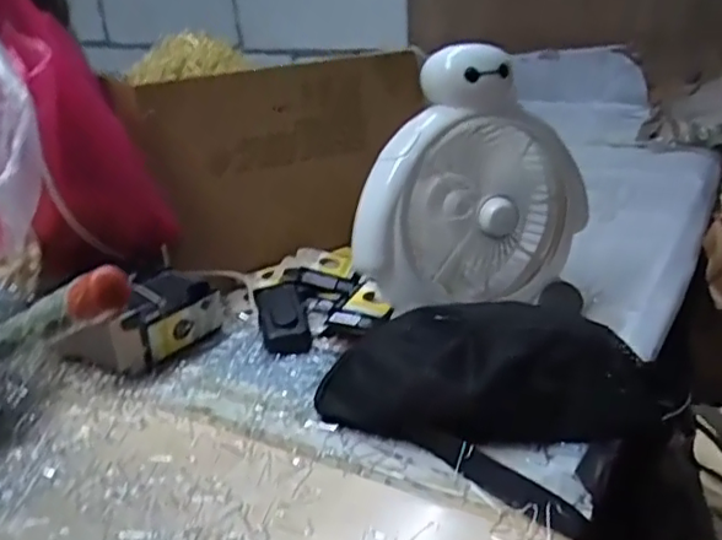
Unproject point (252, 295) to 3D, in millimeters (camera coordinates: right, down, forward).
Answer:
(-125, 29, 800)

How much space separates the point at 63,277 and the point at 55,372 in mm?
95

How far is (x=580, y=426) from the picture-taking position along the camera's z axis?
524 mm

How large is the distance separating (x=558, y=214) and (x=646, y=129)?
2.253 ft

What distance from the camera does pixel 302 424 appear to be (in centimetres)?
59.1

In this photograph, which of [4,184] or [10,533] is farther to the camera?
[4,184]

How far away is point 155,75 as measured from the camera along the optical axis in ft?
3.906

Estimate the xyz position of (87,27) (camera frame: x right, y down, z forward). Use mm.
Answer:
(-1040, -923, 2650)

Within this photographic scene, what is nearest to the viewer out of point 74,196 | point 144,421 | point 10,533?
point 10,533

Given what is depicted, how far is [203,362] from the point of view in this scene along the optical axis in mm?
693

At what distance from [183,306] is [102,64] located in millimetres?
1644

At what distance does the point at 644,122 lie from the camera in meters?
1.371

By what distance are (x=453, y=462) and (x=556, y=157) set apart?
353mm

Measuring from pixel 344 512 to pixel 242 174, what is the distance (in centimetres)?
44.8

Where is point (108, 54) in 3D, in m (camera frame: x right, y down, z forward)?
(-0.748, -0.639, 2.065)

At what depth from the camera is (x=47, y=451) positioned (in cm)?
58.4

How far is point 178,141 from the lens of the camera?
760 millimetres

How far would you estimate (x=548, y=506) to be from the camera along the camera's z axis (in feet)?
1.565

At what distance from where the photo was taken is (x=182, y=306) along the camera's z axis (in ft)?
2.312

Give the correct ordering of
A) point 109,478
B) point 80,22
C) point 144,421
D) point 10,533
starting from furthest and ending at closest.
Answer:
point 80,22
point 144,421
point 109,478
point 10,533

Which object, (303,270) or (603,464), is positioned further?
(303,270)

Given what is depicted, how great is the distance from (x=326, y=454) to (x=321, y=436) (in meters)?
0.025

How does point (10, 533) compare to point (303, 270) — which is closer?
point (10, 533)
